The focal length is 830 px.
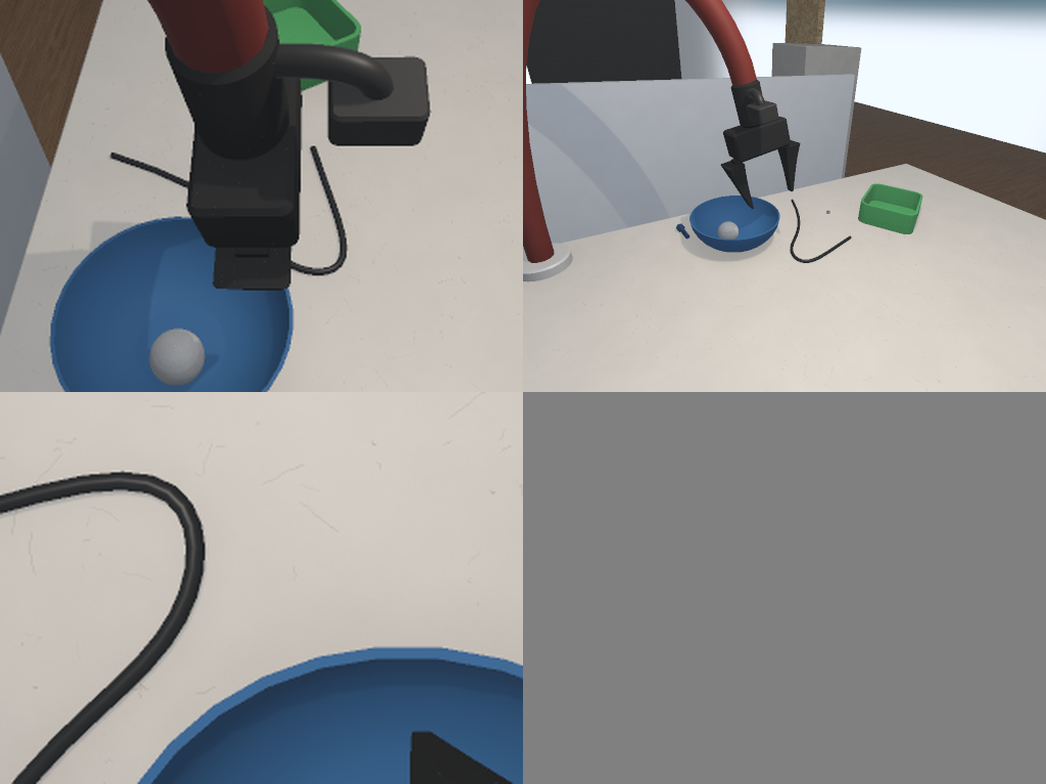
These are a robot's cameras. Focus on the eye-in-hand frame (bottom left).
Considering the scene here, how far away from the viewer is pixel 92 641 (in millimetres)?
298

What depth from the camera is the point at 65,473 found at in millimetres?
296

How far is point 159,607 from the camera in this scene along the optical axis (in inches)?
11.51

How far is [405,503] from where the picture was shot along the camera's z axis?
274 millimetres

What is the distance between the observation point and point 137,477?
0.935ft

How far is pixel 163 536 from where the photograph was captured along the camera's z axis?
0.291m

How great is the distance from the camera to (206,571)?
0.946 ft
